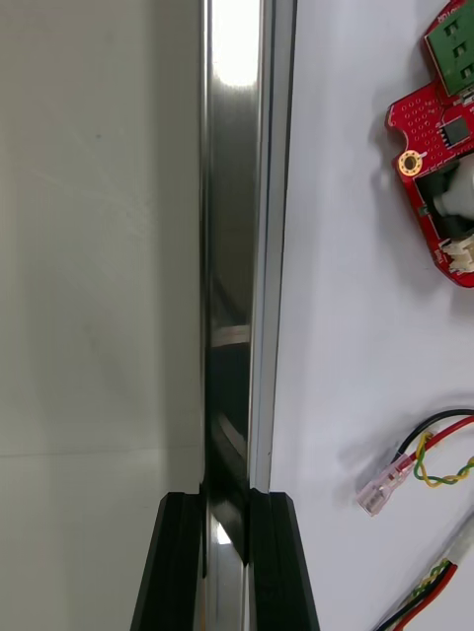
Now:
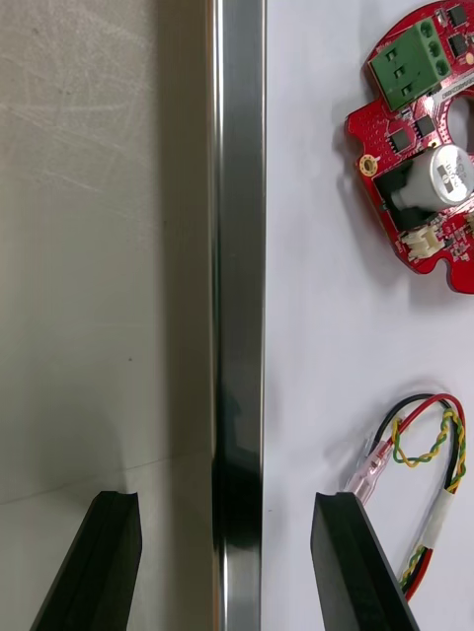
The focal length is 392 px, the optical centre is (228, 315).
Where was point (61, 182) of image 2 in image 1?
out of view
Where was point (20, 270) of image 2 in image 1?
out of view
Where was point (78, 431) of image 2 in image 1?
out of view
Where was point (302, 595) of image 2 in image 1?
out of view
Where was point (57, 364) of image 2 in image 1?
out of view
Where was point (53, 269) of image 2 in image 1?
out of view
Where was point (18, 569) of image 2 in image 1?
out of view
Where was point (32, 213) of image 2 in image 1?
out of view
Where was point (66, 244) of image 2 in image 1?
out of view
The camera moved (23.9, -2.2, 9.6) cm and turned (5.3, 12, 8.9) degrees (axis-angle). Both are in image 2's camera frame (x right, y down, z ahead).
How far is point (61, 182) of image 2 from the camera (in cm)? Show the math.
Same point in image 1: out of view, so can't triangulate
Depth ≈ 9.0 cm
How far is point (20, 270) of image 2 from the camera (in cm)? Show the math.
Same point in image 1: out of view, so can't triangulate
Depth ≈ 9.0 cm
